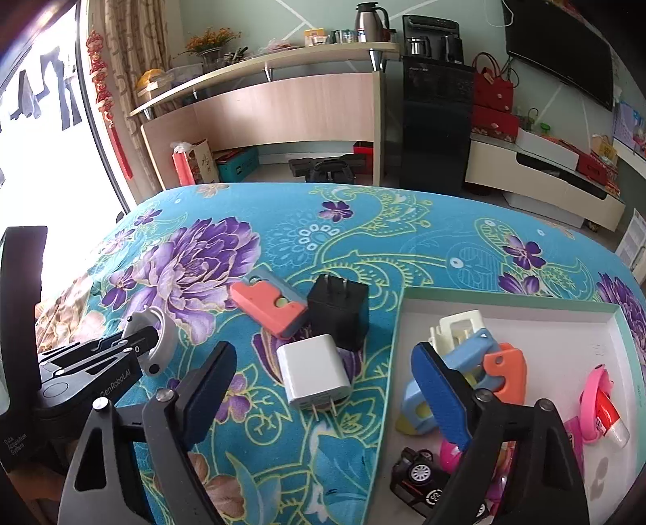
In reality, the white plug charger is 4.0 cm wide.
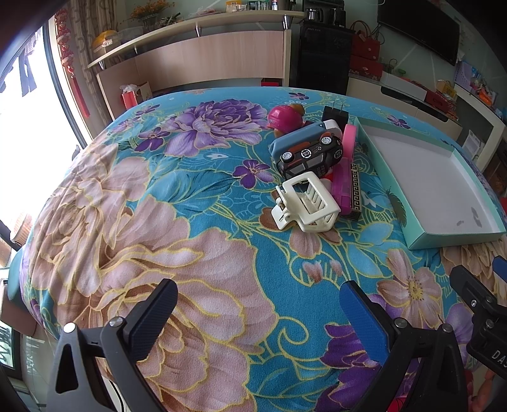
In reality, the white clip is 5.5 cm wide.
